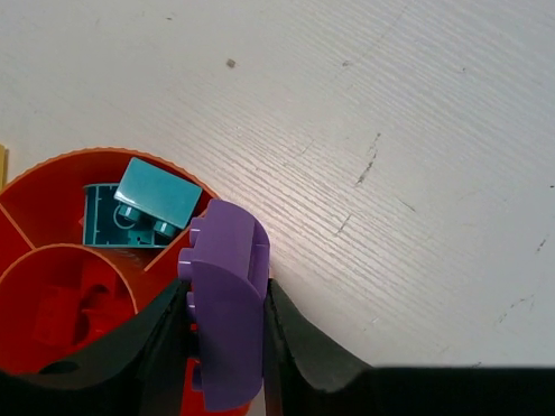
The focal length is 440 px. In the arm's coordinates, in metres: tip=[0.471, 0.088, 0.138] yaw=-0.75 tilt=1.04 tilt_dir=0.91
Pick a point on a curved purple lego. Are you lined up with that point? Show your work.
Curved purple lego: pixel (227, 301)
Spot straight below the gripper: (227, 288)
Error right in the image: about 0.005 m
Error up in the image: about -0.004 m
Image right, in the arm's axes = (cos(yaw), sin(yaw)) = (cos(-0.75), sin(-0.75)) = (0.732, -0.682)
Image up, in the arm's axes = (-sin(yaw), cos(yaw)) = (0.682, 0.732)
Move = error right * image right + error up * image up = 0.005 * (0.732, -0.682) + (-0.004) * (0.682, 0.732) = (0.001, -0.006) m
Goal = tip + move = (0.471, 0.088) + (0.001, -0.006) = (0.472, 0.082) m
Distance to move = sqrt(0.001^2 + (-0.006)^2) = 0.006 m
Lined up (within 0.02 m)? 0.006 < 0.02, so yes
